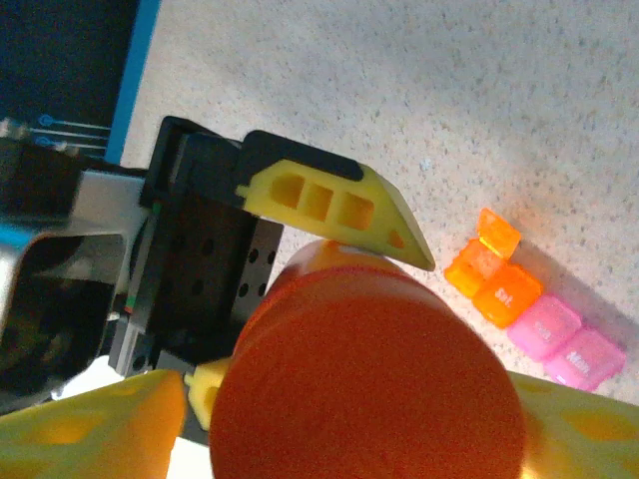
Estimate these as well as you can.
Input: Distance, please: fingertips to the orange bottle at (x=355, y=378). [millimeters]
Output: Roughly 38 mm
